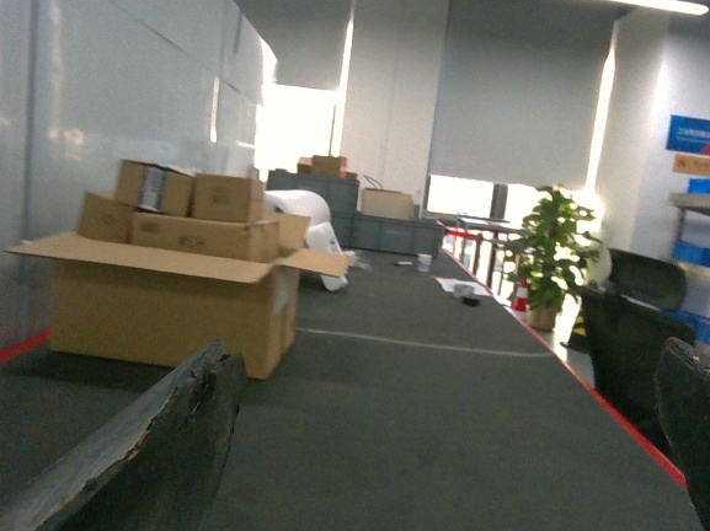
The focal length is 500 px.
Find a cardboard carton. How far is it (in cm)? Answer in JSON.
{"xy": [230, 199], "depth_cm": 107.7}
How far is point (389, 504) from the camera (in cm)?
69.7
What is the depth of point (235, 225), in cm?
104.3
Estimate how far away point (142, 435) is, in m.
0.069
